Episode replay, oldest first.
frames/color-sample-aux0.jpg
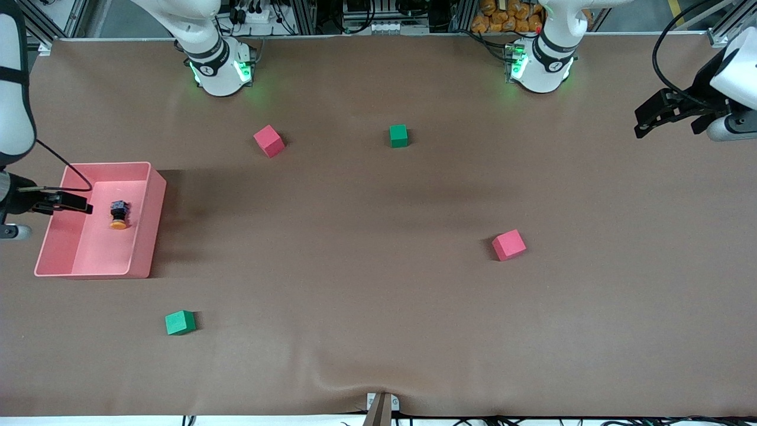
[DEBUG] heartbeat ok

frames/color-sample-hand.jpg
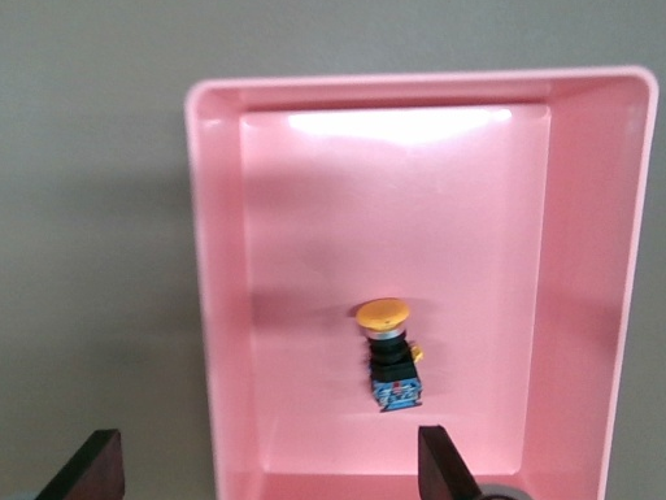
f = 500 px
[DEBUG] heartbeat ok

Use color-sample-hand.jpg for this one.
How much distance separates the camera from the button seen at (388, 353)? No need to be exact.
37 cm.

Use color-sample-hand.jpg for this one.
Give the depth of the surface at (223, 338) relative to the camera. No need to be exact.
32 cm.

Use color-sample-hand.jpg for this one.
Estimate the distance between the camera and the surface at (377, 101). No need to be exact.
34 cm.

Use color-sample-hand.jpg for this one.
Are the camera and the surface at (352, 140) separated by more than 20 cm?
Yep.

